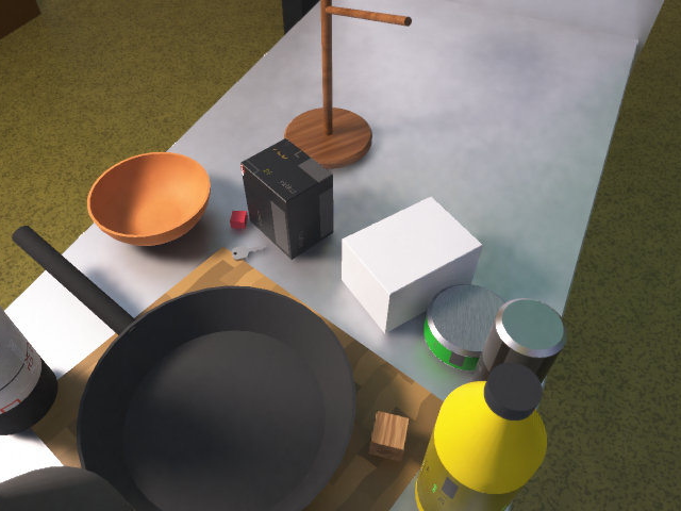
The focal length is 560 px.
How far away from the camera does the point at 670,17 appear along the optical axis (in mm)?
2447

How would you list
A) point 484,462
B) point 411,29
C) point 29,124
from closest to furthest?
1. point 484,462
2. point 411,29
3. point 29,124

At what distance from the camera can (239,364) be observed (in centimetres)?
55.1

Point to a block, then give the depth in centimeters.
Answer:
[238,219], 66.6 centimeters

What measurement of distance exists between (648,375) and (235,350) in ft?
3.874

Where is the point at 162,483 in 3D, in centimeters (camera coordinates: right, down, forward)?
(-15.3, 19.6, 47.7)

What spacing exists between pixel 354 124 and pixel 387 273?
1.016 feet

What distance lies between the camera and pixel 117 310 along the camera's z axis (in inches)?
21.18

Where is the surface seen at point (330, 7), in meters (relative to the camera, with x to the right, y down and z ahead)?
(-0.011, -0.272, 0.619)

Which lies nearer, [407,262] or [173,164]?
[407,262]

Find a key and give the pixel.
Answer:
[245,252]

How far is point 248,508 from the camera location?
46.6 cm

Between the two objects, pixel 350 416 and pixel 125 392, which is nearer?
pixel 350 416

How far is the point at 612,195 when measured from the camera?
1.761 meters

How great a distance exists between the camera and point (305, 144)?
75.2 centimetres

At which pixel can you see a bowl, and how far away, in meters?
(149, 198), 0.698 meters

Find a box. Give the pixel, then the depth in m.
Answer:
(408, 262), 0.552 m

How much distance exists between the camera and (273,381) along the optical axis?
0.540 metres

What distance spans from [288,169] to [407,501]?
1.124ft

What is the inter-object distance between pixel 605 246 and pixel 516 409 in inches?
57.96

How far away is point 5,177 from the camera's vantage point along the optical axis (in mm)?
1806
